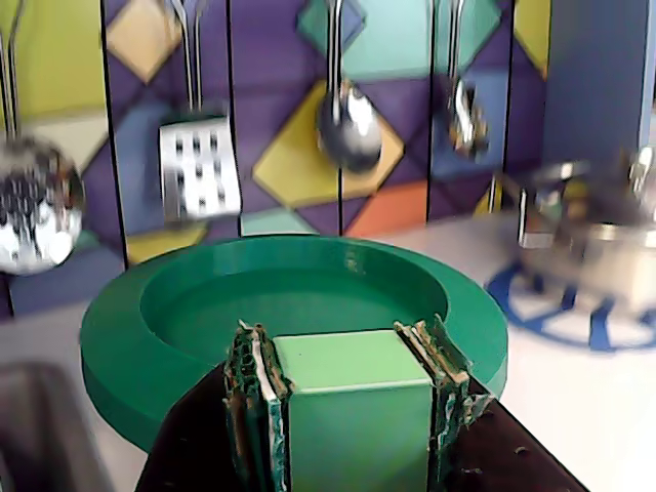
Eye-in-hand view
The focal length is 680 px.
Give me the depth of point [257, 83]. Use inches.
12in

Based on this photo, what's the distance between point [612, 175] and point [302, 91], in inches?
6in

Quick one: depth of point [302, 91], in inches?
13in

